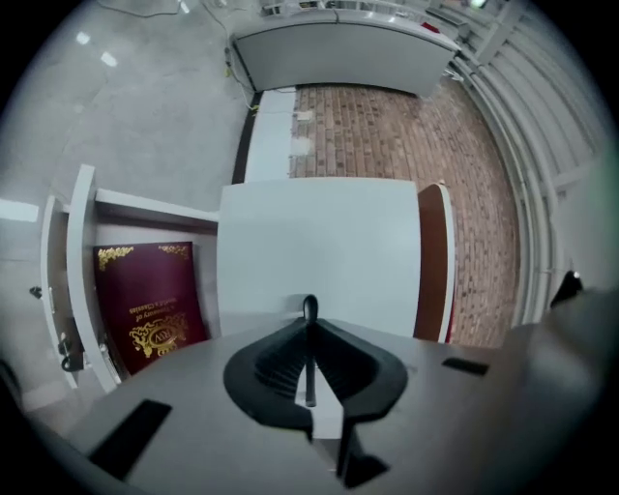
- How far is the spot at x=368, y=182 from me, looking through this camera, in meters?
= 0.121
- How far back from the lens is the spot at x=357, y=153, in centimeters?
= 79.2
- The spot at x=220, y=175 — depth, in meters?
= 0.682
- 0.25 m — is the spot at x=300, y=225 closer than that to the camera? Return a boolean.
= true
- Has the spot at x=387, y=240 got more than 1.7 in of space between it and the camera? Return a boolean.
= true
